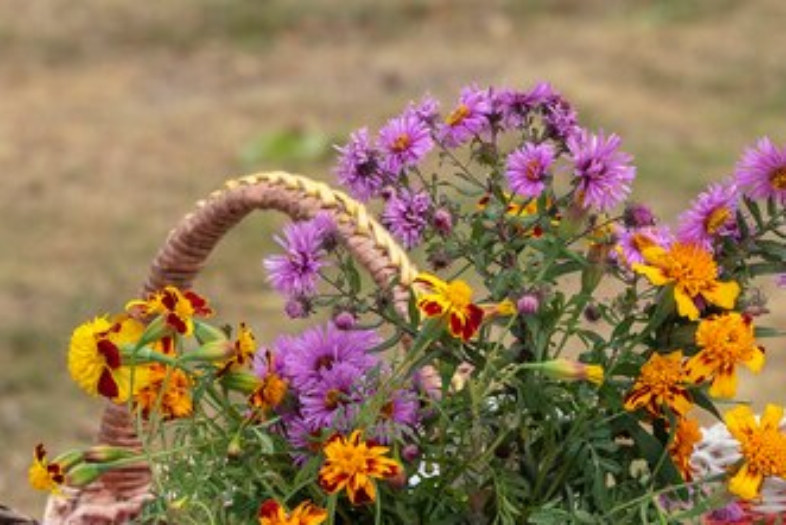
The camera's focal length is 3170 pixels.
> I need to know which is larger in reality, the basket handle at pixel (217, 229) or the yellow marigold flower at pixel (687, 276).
basket handle
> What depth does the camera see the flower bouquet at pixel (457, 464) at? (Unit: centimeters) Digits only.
155
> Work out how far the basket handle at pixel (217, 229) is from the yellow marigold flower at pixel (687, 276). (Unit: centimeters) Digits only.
37
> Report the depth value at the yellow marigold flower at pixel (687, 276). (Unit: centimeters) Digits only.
152
